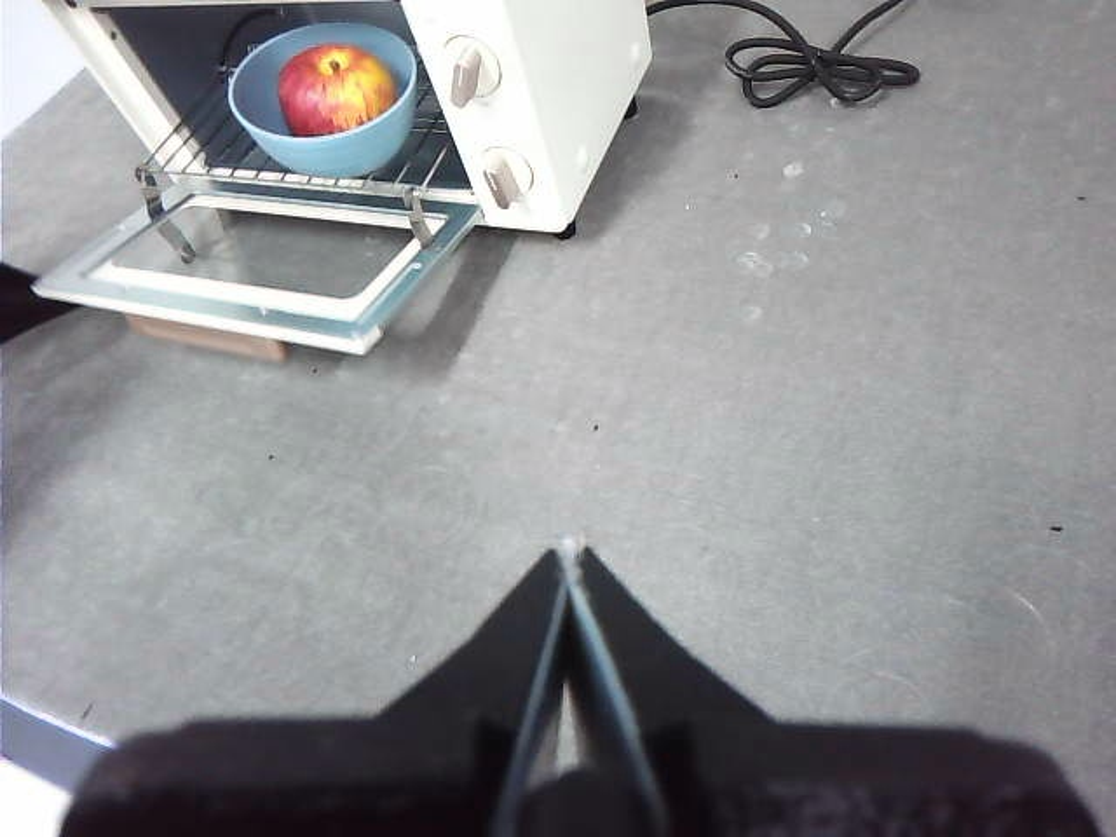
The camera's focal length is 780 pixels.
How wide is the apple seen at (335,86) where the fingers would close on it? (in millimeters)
Roughly 71 mm.
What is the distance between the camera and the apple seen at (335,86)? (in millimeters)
Roughly 479 mm.
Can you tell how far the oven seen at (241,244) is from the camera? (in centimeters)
Roughly 65.1 cm.
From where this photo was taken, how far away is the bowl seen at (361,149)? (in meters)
Roughly 0.482 m.
